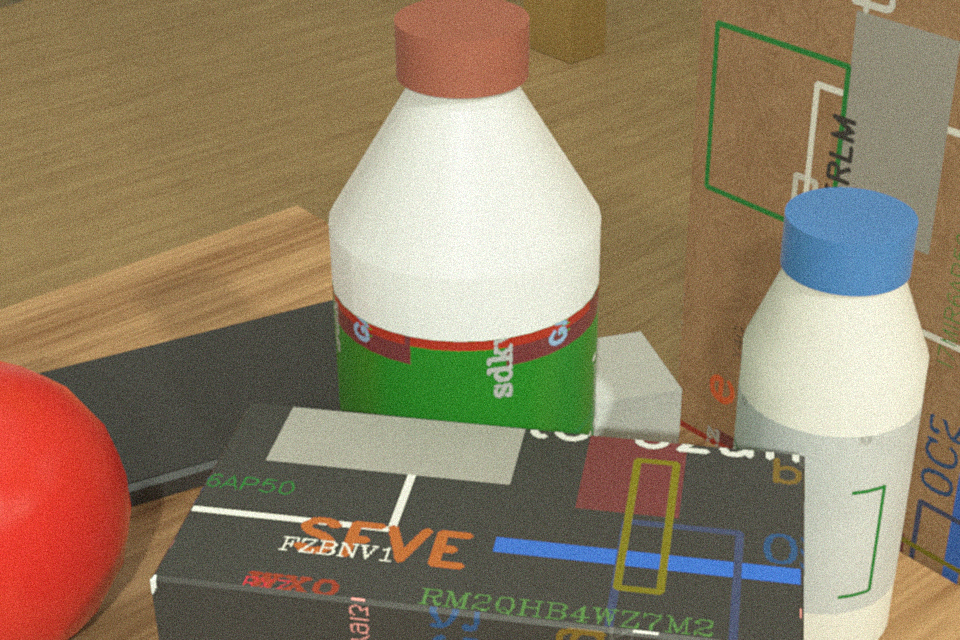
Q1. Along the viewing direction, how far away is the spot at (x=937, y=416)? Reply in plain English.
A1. Looking through the camera, the spot at (x=937, y=416) is about 73.6cm away.

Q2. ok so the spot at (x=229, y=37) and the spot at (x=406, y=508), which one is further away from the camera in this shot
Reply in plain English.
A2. Of the spot at (x=229, y=37) and the spot at (x=406, y=508), the camera is farther from the spot at (x=229, y=37).

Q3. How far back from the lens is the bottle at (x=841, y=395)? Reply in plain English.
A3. The photo places the bottle at (x=841, y=395) at a depth of 35.8cm.

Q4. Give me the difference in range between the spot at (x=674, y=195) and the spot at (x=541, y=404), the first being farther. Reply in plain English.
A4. Along the depth axis, the spot at (x=674, y=195) lies beyond the spot at (x=541, y=404) by 217.3cm.

